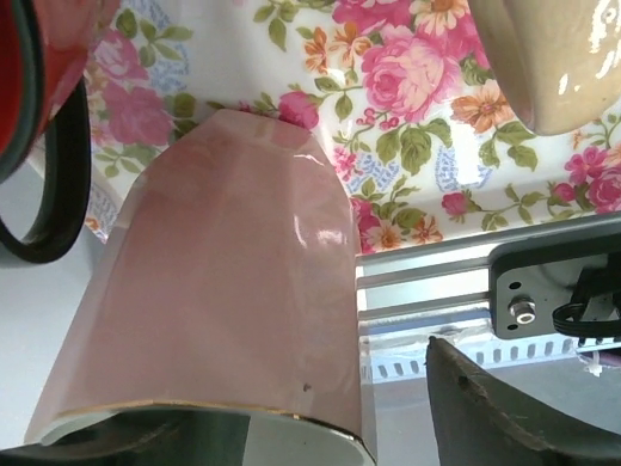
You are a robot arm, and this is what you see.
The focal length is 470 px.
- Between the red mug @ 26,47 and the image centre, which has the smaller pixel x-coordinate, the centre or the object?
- The object.
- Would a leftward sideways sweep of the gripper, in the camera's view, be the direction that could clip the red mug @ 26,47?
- Yes.
